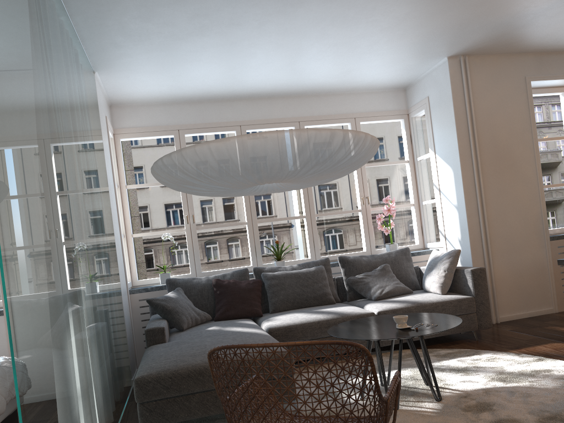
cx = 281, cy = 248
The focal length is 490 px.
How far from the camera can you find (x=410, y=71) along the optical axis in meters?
5.32

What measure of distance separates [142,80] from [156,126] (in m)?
0.74

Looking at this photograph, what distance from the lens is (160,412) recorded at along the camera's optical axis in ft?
9.37

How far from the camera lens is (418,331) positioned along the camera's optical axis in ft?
9.30

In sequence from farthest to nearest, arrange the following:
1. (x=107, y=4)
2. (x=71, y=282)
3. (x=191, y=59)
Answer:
(x=191, y=59), (x=107, y=4), (x=71, y=282)

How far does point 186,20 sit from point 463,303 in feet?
10.7

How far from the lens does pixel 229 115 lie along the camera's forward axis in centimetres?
549

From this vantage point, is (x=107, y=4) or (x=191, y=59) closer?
(x=107, y=4)

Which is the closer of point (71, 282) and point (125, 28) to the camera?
point (71, 282)

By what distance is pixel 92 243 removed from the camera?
3.15 meters

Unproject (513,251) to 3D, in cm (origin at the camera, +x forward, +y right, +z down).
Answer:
(512, 243, 4)

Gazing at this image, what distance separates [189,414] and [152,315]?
78.2 inches

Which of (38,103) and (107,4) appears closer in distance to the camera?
(38,103)

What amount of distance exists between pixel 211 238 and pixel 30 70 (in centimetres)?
5881

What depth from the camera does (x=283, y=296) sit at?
468 cm

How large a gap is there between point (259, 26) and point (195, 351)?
8.25 ft

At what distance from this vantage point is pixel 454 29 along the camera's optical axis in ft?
14.2

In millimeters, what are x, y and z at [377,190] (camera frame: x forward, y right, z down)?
(54286, 10651, -6385)

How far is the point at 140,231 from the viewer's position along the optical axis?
60262 mm

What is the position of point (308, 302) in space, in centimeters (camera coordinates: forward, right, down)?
(471, 26, 53)

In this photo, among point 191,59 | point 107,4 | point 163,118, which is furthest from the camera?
point 163,118

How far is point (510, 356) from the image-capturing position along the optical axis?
3738 mm

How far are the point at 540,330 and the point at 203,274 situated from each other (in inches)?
134
